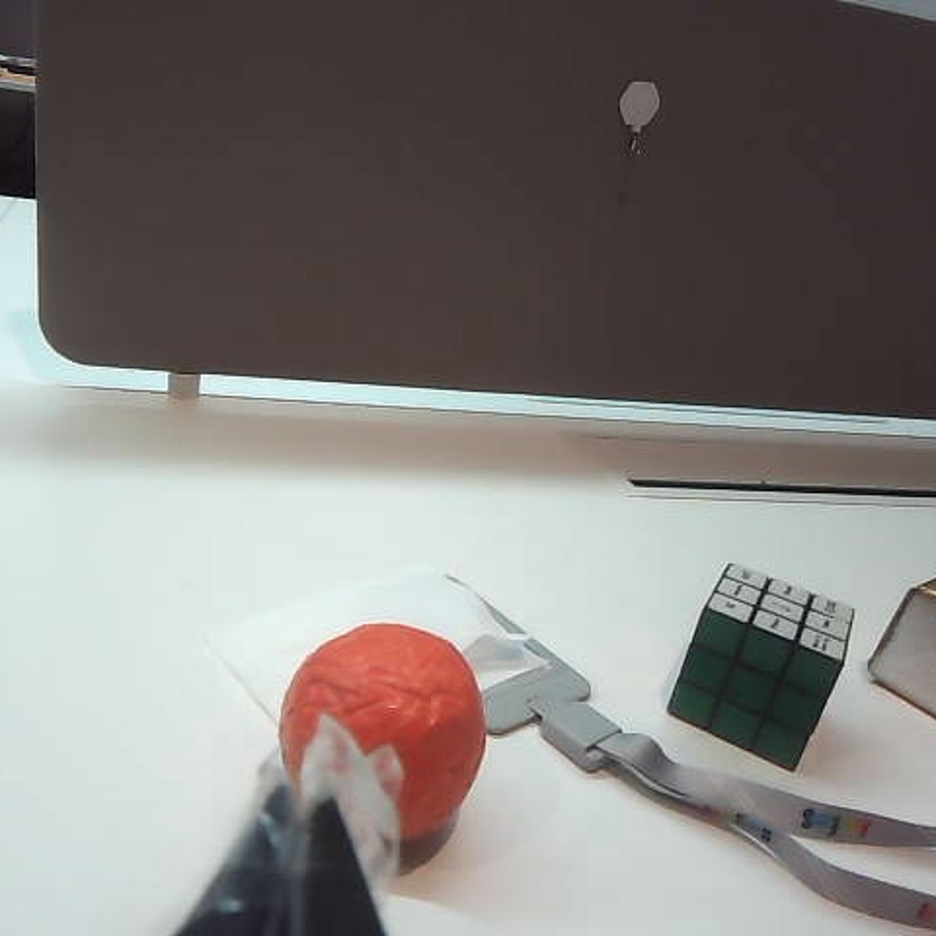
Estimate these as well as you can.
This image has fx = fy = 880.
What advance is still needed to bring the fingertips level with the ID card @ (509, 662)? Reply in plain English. Close to 256 mm.
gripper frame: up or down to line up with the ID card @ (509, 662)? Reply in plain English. Shift down.
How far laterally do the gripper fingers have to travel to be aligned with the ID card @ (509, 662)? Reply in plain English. It comes to 65 mm right.
